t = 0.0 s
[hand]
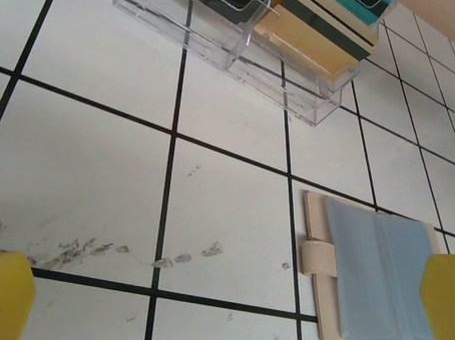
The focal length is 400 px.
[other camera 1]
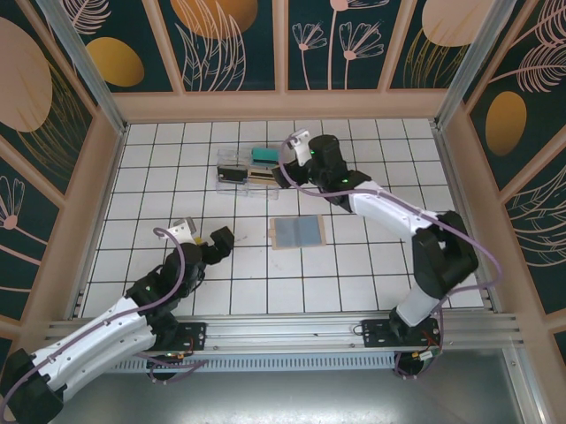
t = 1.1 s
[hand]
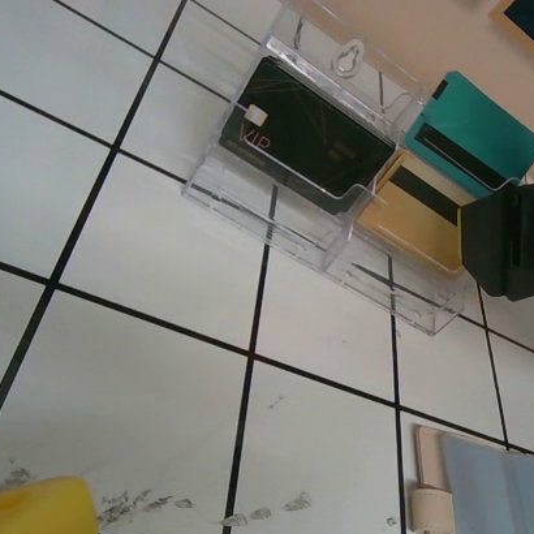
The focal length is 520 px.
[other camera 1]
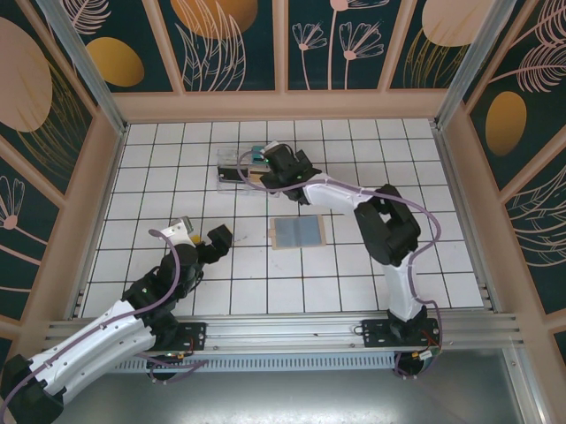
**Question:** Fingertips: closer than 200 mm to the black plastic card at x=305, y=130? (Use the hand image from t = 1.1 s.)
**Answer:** No

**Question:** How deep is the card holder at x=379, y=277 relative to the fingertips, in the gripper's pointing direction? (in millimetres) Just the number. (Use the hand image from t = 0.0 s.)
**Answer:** 146

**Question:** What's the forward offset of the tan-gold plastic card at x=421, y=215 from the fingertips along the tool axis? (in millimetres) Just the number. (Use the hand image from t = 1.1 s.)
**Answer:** 257

